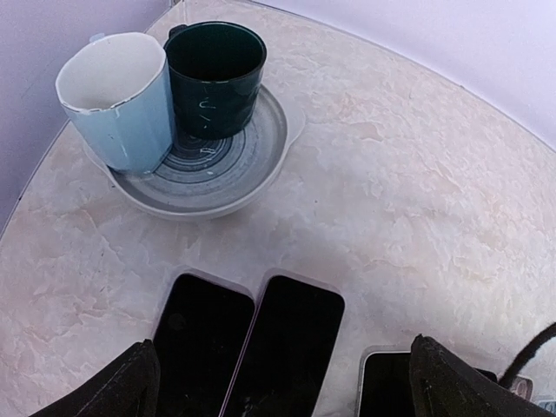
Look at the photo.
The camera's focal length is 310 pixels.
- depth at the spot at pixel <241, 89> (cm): 23.4
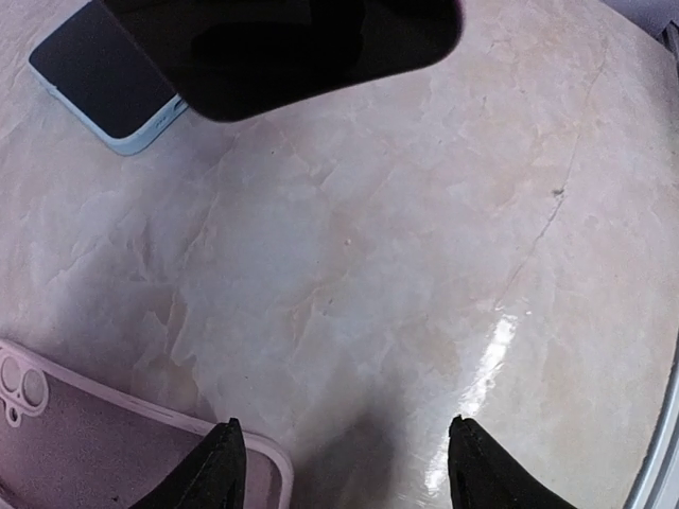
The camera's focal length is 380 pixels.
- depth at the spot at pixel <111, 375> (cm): 12.4
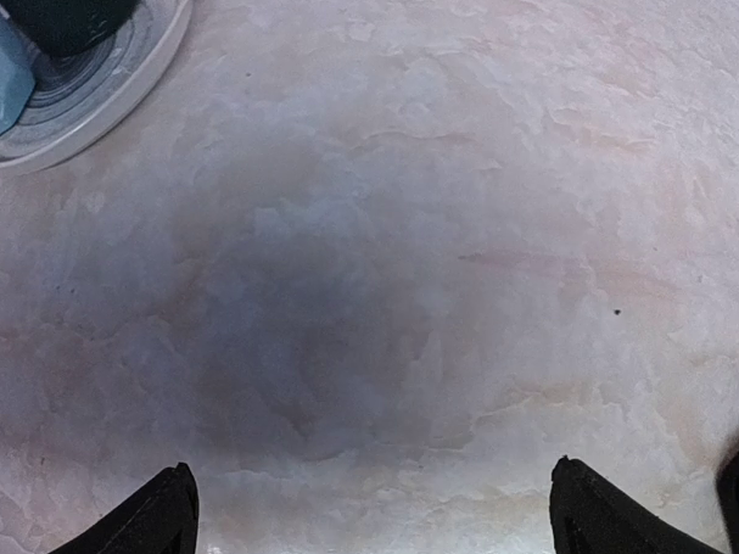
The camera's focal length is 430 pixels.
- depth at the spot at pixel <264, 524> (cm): 16.1
